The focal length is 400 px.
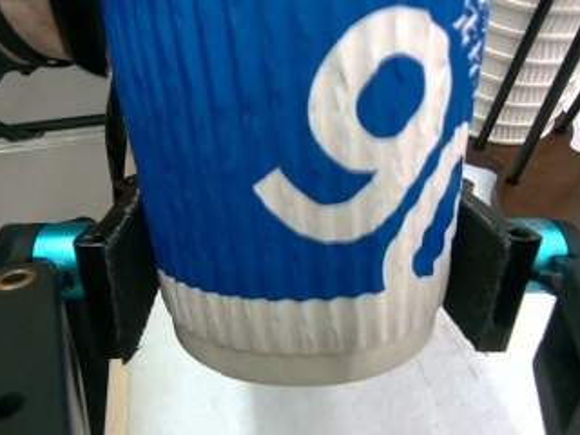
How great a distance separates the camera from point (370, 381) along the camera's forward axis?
191 millimetres

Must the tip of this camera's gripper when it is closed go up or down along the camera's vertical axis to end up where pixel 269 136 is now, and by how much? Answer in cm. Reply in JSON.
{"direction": "up", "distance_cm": 1.8}

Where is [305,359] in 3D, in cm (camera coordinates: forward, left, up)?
(7.9, -0.3, -2.8)

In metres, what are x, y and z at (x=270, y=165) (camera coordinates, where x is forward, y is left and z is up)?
(0.061, 0.003, 0.008)

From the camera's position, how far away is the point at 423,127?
6.3cm

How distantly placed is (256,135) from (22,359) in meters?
0.045

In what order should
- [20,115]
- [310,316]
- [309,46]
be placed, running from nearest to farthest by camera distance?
[309,46] → [310,316] → [20,115]

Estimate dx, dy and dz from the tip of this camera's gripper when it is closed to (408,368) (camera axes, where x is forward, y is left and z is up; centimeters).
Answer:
(8.4, -5.8, -6.7)

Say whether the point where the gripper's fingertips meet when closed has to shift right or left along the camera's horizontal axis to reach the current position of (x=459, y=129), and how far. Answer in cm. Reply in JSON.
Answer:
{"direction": "right", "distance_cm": 2.9}

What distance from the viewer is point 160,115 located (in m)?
0.061

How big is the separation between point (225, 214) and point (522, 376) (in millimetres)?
191

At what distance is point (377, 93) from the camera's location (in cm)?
5.8

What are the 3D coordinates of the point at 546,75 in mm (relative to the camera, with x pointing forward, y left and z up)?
(255, -157, 88)

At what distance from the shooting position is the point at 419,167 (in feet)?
0.217

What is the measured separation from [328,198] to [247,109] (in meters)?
0.019

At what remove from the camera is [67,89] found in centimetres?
156.1

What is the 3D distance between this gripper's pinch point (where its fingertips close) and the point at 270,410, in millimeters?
108

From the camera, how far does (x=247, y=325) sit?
0.076 m

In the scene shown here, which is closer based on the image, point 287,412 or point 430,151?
point 430,151

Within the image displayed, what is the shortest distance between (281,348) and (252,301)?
0.011 meters

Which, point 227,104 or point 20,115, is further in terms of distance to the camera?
point 20,115

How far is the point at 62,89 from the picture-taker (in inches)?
61.43

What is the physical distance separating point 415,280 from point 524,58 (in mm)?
225

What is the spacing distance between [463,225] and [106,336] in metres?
0.079

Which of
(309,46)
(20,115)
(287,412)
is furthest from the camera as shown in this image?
(20,115)

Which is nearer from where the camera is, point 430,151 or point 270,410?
point 430,151

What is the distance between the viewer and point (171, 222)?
7.2cm
